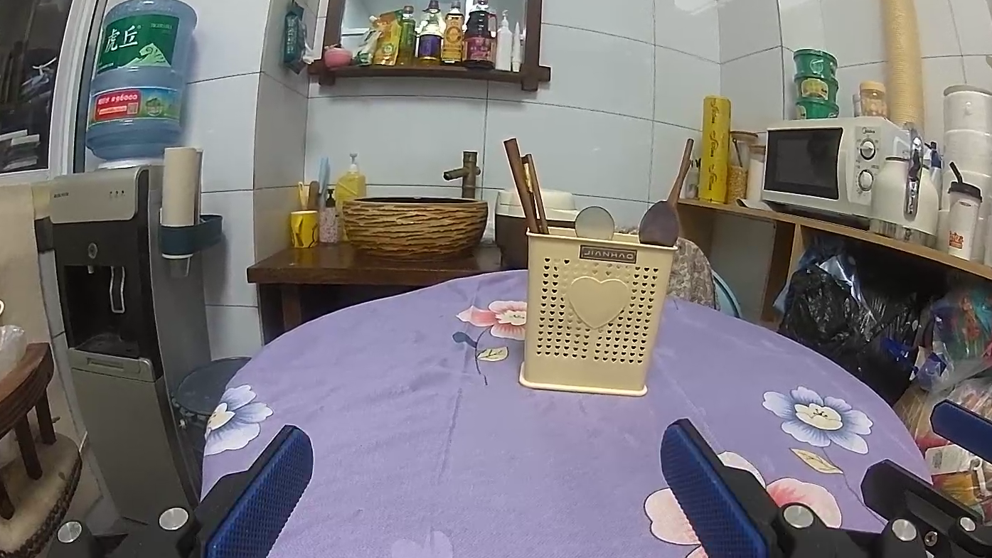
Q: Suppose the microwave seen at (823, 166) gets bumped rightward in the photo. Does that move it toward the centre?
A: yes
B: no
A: B
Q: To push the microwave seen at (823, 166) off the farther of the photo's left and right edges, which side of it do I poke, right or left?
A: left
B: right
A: B
